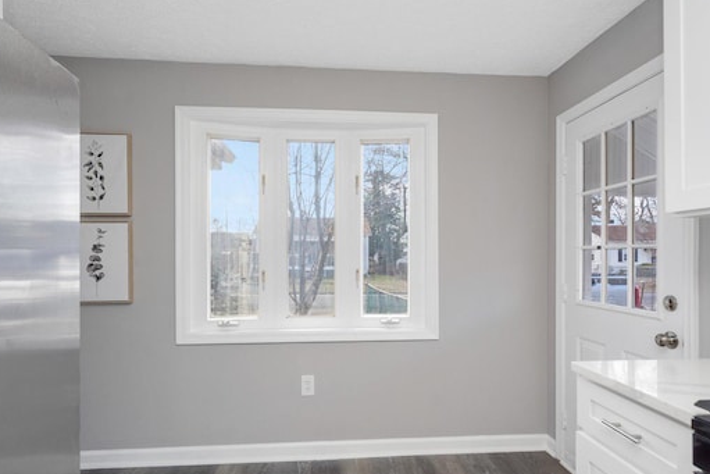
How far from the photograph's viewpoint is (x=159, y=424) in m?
2.38

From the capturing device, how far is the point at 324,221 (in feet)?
8.70

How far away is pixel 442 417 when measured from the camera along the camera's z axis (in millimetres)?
2513

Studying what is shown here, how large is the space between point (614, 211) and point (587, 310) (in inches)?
21.7

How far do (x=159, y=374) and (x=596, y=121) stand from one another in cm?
283

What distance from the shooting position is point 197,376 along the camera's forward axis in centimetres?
242

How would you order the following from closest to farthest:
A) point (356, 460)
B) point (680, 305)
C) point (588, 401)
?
point (588, 401), point (680, 305), point (356, 460)

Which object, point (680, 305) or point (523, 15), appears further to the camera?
point (523, 15)

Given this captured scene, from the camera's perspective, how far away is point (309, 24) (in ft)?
6.96

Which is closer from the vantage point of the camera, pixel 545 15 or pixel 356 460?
pixel 545 15

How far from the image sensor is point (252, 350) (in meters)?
2.46

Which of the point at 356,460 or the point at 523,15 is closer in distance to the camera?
the point at 523,15

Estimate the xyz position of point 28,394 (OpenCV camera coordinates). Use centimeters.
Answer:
(-65, 31, 81)

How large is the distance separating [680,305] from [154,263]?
263 centimetres

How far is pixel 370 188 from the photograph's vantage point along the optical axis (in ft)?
8.82

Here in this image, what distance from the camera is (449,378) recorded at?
2.53 metres

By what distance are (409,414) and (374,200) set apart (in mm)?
1371

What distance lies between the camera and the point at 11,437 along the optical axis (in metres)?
0.76

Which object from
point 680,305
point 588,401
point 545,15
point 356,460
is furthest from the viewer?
point 356,460

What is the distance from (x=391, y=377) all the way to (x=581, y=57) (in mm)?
2146

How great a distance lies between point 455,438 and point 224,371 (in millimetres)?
1484

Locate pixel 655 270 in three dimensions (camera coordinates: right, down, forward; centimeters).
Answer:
(133, 15, 180)

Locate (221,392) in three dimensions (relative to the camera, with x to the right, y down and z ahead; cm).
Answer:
(-80, 94, 243)
